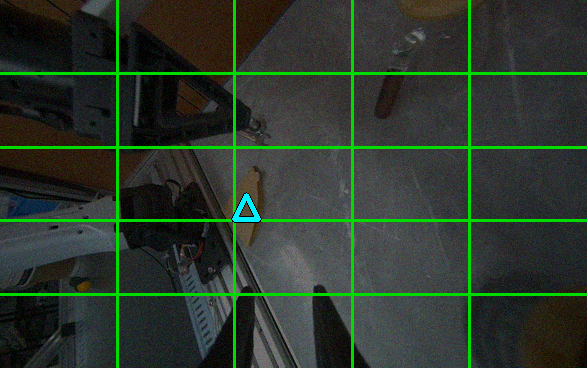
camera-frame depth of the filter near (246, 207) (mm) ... 377
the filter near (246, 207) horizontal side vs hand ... left
